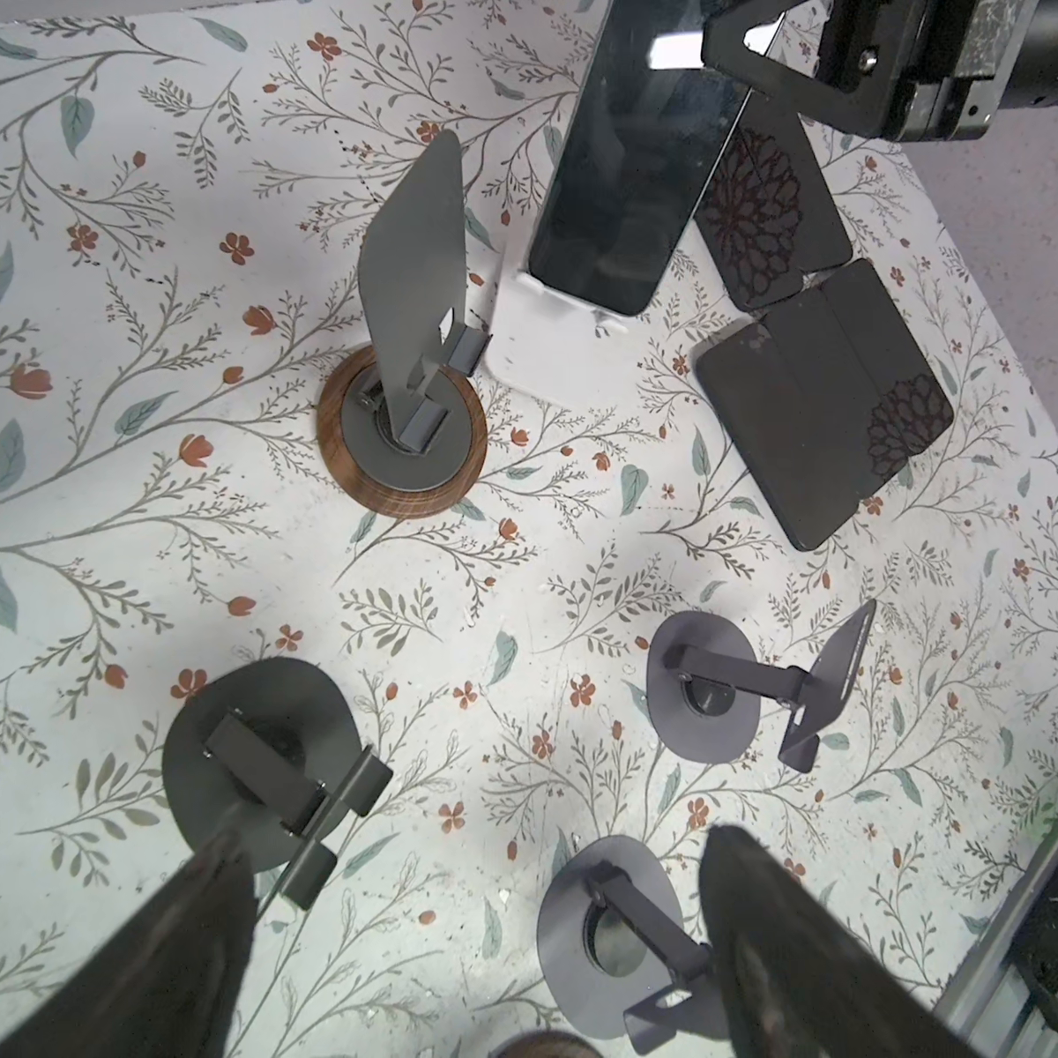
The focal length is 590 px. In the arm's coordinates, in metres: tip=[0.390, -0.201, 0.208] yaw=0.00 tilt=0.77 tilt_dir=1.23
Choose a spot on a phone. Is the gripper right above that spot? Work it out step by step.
Phone: pixel (657, 108)
Going straight down, the gripper lands at: (357, 756)
Offset right in the image ≈ 0.109 m
Offset up in the image ≈ 0.260 m
Image right, in the arm's axes = (cos(yaw), sin(yaw)) = (cos(0.00), sin(0.00)) = (1.000, 0.000)
Image up, in the arm's axes = (-sin(yaw), cos(yaw)) = (0.000, 1.000)
Move = offset right × image right + offset up × image up = 0.109 × (1.000, 0.000) + 0.260 × (0.000, 1.000) = (0.109, 0.260) m
Goal = tip + move = (0.390, -0.201) + (0.109, 0.260) = (0.499, 0.059) m
Distance to move = √(0.109² + 0.260²) = 0.282 m
Lined up (within 0.02 m)? 0.282 ≥ 0.02, so no
